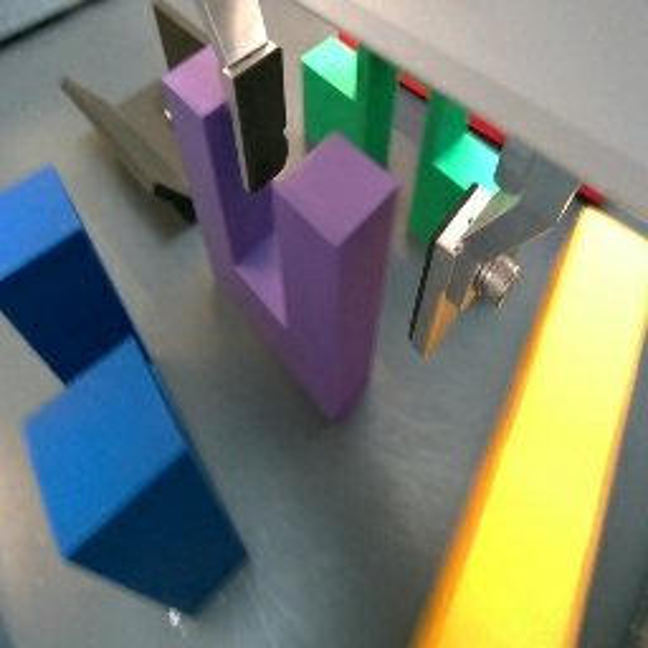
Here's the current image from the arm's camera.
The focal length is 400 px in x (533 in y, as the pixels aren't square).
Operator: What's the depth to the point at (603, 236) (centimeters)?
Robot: 20.0
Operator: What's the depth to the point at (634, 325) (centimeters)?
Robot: 17.7
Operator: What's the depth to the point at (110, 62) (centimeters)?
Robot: 34.7
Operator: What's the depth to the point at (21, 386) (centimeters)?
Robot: 21.2
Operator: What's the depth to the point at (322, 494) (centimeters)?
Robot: 18.5
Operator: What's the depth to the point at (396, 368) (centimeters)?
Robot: 21.3
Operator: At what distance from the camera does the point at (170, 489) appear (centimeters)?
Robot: 9.8
